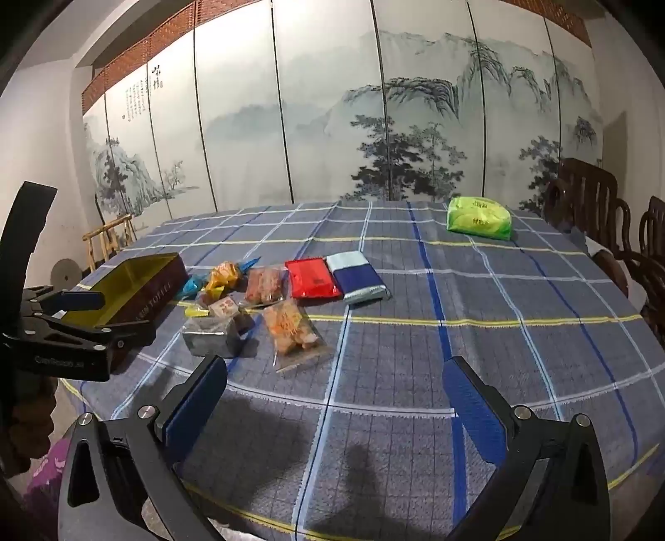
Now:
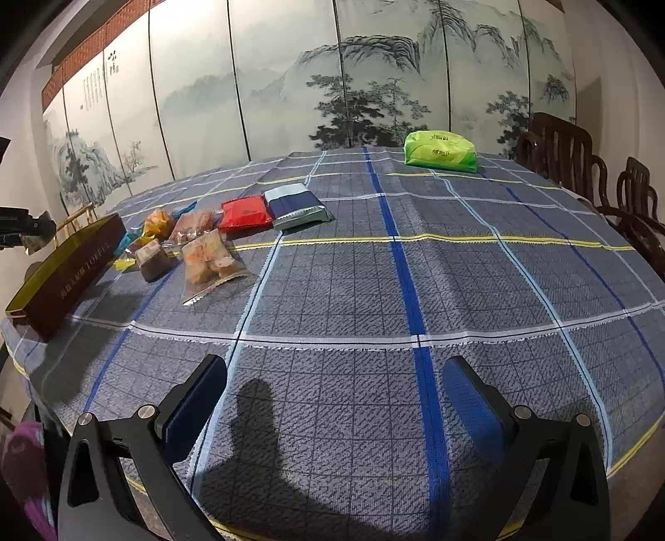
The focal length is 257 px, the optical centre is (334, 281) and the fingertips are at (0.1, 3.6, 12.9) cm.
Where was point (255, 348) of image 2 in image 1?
[343, 413]
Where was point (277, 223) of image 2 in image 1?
[346, 299]
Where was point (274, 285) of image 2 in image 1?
[350, 360]
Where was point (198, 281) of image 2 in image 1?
[285, 351]
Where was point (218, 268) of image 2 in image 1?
[303, 342]
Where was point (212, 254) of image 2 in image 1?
[296, 327]
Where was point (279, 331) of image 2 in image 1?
[360, 400]
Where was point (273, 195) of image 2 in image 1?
[337, 264]
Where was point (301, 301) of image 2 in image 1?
[373, 376]
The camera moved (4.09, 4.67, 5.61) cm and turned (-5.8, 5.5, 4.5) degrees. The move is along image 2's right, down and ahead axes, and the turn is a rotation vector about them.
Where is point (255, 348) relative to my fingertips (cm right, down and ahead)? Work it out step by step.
Match in image 1: (343, 413)
Lens distortion: too large to triangulate
Estimated depth ≈ 13.8 cm
Right of the camera ≈ -4.5 cm
Down from the camera ≈ 3.8 cm
From the fingertips = (right, down, depth) − fingertips = (-4.5, 3.8, 13.8) − (0.1, 3.6, 12.9) = (-4.6, 0.2, 0.9) cm
Between the fingers? maybe
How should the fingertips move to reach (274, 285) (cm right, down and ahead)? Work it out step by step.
Match in image 1: (350, 360)
Lens distortion: small
Without the rotation = (350, 360) rotated by (5.8, -5.5, -4.5) degrees = (330, 332)
Disparity in x = 330 − 274 = 56 px
Pixels from centre = 330 − 334 = -4 px
Depth = (focal length × move right − pixels from centre × move ahead) / disparity = (257 × 4.09 − (-4) × 5.61) / 56 = (1051.13 − (-22.44)) / 56 = 1073.57 / 56 = 19.2 cm
Right of the camera = (x − centre x) × depth / focal length = (274 − 334) × 19.2 / 257 = -4.5 cm
Down from the camera = (y − centre y) × depth / focal length = (285 − 281) × 19.2 / 257 = 0.3 cm
From the fingertips = (right, down, depth) − fingertips = (-4.5, 0.3, 19.2) − (0.1, 3.6, 12.9) = (-4.6, -3.3, 6.3) cm
Between the fingers? no
